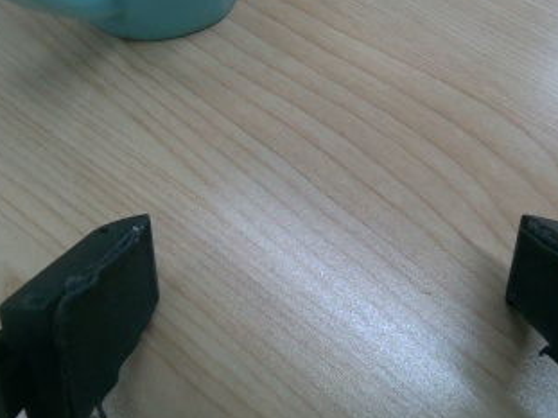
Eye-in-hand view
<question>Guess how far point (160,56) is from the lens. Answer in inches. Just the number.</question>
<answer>5.6</answer>
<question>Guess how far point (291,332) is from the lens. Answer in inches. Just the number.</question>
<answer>3.8</answer>
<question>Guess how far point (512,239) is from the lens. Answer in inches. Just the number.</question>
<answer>4.1</answer>
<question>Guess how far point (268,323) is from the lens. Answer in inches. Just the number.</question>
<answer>3.8</answer>
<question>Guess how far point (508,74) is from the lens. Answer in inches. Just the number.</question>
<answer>5.2</answer>
